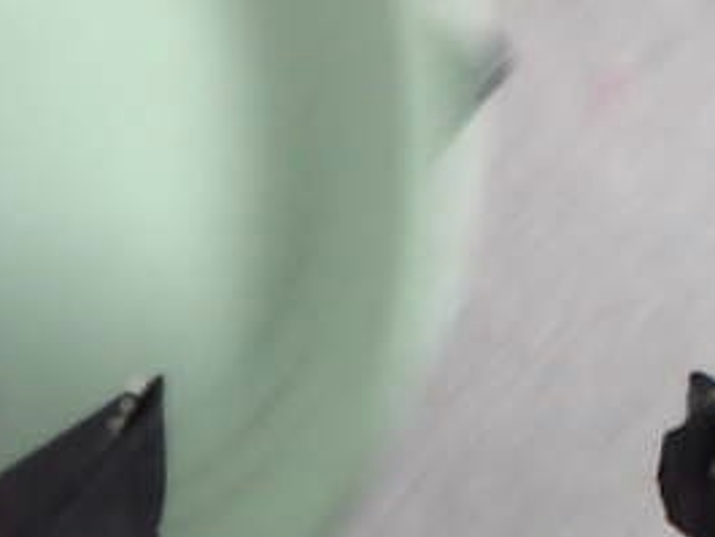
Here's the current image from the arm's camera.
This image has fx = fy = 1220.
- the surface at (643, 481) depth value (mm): 331
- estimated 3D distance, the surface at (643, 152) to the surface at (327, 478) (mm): 254
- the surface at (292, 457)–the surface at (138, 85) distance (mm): 64
